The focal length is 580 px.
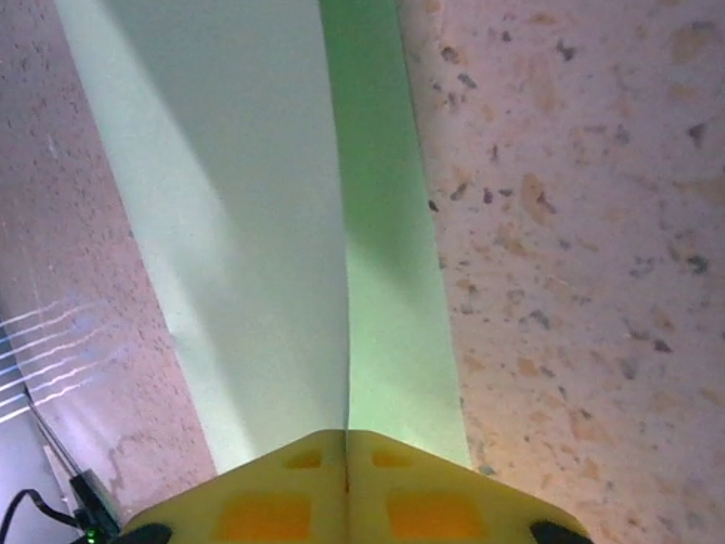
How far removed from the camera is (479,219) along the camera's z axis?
7.5cm

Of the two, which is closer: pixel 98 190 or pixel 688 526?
pixel 688 526

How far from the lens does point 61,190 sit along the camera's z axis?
0.752ft

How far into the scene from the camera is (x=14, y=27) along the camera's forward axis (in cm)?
20.0

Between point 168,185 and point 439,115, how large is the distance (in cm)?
9.0

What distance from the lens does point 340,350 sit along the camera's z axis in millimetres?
110

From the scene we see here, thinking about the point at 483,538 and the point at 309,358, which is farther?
the point at 309,358

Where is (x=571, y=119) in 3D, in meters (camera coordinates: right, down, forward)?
(0.022, -0.016, 0.061)

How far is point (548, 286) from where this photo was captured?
7.1 cm

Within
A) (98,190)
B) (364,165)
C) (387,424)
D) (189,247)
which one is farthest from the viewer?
(98,190)

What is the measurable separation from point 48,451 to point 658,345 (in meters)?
0.788

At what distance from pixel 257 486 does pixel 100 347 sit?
231 mm

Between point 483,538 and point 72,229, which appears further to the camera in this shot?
point 72,229

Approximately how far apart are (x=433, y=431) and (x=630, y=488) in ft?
0.108

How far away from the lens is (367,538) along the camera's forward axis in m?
0.062

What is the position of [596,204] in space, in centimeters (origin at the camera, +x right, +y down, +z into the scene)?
(2.5, -0.7, 6.2)

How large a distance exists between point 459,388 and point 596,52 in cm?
5.2

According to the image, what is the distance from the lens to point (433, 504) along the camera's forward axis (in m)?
0.073

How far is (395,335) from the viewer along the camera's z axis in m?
0.096

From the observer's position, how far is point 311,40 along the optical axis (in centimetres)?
8.5

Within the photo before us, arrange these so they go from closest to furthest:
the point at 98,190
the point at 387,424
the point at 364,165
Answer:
the point at 364,165
the point at 387,424
the point at 98,190

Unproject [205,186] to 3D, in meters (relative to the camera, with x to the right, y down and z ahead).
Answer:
(-0.035, -0.019, 0.127)

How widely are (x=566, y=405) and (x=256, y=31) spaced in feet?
0.241
